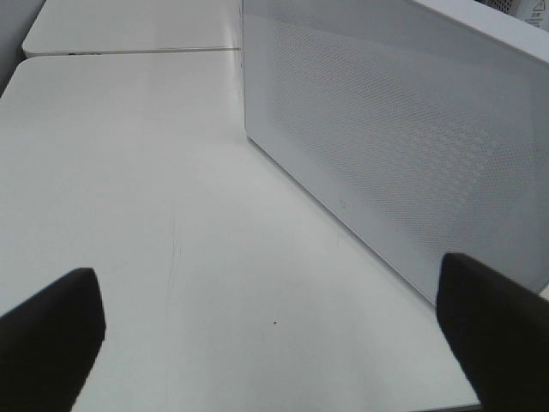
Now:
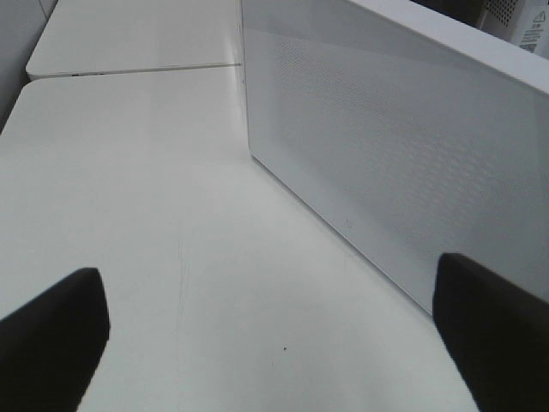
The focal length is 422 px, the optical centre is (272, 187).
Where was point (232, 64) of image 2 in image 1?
[231, 49]
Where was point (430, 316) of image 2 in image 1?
[421, 297]
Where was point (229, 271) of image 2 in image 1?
[222, 249]
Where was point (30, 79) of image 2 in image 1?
[26, 56]
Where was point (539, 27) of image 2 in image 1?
[539, 16]
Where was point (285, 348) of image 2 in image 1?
[276, 325]
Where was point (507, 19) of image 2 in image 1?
[507, 7]
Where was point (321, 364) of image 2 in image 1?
[312, 341]
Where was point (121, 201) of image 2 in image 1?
[115, 178]
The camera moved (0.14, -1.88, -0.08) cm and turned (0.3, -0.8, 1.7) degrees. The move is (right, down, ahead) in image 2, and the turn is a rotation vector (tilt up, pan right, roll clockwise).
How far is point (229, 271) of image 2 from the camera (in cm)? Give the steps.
Same point in image 1: (222, 249)
Lens distortion: small
Without the rotation = (222, 249) rotated by (-0.3, 0.8, -1.7) degrees = (230, 253)
Parallax in y = 253 - 271 = -18 px
Pixels from centre = 253 - 187 = 66 px
Depth = (focal length * move down - pixels from centre * move ahead) / parallax = (422 * (-1.88) - 66 * (-0.08)) / (-18) = (-793.36 - (-5.28)) / (-18) = -788.08 / (-18) = 43.8 cm
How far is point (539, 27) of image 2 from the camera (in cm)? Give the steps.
Same point in image 1: (539, 16)
Lens distortion: small
Without the rotation = (539, 16) rotated by (-0.3, 0.8, -1.7) degrees = (542, 9)
Parallax in y = 9 - 27 = -18 px
Pixels from centre = 9 - 187 = -178 px
Depth = (focal length * move down - pixels from centre * move ahead) / parallax = (422 * (-1.88) - (-178) * (-0.08)) / (-18) = (-793.36 - 14.24) / (-18) = -807.6 / (-18) = 44.9 cm
